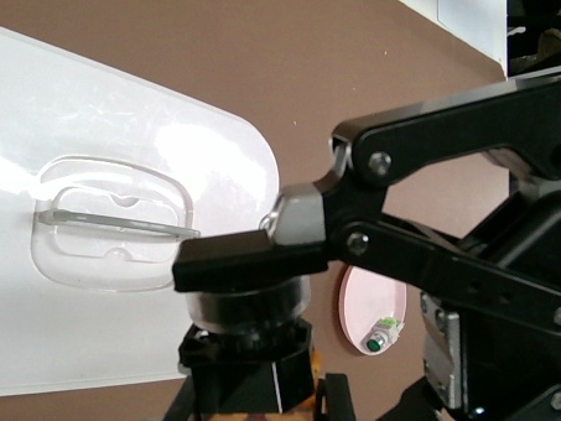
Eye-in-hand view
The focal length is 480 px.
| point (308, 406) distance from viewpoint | 5 inches |
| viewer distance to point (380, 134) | 5 inches |
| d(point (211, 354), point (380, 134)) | 3 inches |
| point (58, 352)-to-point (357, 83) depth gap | 19 inches |
